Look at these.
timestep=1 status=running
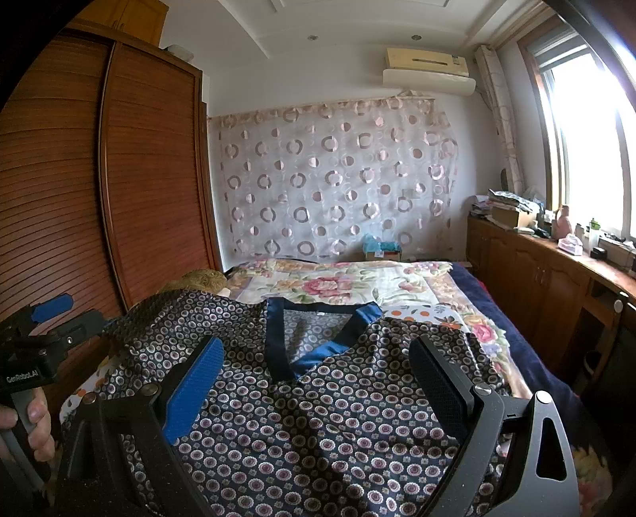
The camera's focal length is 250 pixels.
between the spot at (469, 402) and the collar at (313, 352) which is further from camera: The collar at (313, 352) is the farther one.
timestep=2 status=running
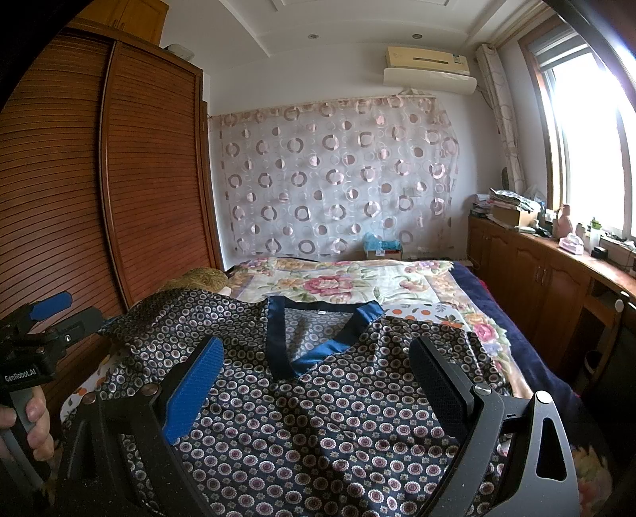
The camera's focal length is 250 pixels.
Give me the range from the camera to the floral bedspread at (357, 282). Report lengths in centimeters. It's about 125.3 cm away.
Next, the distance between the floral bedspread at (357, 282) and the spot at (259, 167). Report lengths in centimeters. It's about 145.0 cm.
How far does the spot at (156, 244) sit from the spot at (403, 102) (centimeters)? It comes to 207.1 cm.
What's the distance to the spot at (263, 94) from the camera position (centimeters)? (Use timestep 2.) That's 178.9 cm.
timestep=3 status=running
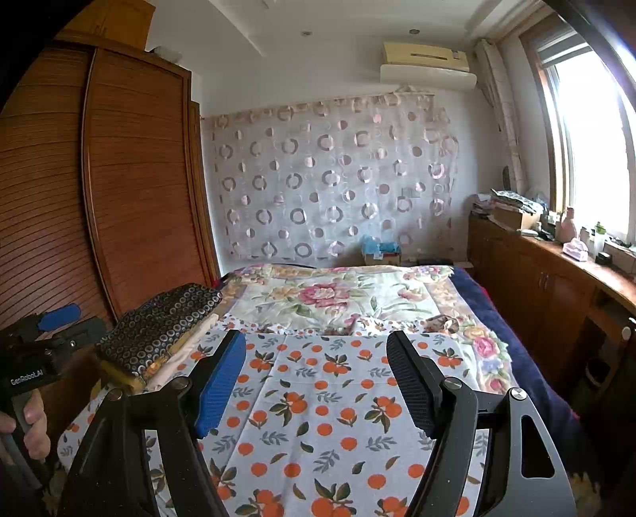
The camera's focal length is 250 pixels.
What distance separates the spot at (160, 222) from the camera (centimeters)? The camera is 96.5 cm from the spot at (160, 222).
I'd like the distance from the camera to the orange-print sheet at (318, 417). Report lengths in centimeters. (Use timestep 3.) Close to 27.4 cm.
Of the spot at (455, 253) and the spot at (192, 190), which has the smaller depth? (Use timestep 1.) The spot at (192, 190) is in front.
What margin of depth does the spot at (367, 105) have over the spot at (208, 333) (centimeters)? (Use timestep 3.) Around 116.7 cm, I think.
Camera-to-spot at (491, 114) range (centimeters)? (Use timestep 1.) Its depth is about 150.1 cm.
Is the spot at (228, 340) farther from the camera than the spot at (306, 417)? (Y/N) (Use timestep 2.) Y
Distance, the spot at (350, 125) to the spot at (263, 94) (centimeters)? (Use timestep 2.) 86.0 cm
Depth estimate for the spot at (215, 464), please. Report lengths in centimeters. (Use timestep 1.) Roughly 18.6 cm.
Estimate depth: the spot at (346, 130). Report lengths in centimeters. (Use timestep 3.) Approximately 175.8 cm.
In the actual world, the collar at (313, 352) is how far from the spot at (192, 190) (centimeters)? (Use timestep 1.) Looks like 119.9 cm.
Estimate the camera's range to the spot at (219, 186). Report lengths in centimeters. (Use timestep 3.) It's roughly 207.2 cm from the lens.
